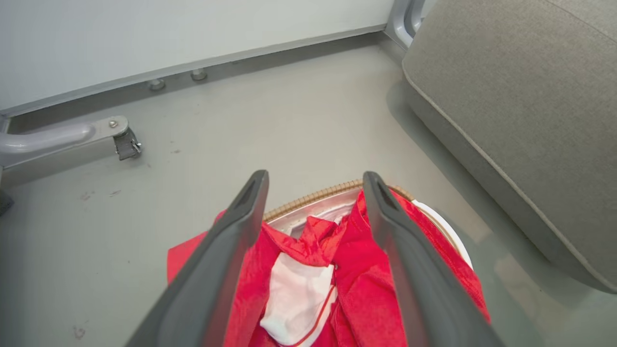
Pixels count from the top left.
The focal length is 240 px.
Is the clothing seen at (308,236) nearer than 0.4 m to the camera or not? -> Yes
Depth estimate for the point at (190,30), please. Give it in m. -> About 0.472 m from the camera.
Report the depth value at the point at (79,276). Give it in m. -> The camera is 0.361 m from the point at (79,276).
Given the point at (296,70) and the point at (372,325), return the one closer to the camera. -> The point at (372,325) sits closer.
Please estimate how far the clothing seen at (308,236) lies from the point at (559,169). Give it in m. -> About 0.364 m.
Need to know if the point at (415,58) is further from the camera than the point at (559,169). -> Yes
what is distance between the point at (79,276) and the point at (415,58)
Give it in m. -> The distance is about 0.722 m.
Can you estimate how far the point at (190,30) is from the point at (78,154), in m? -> That's roughly 0.348 m.
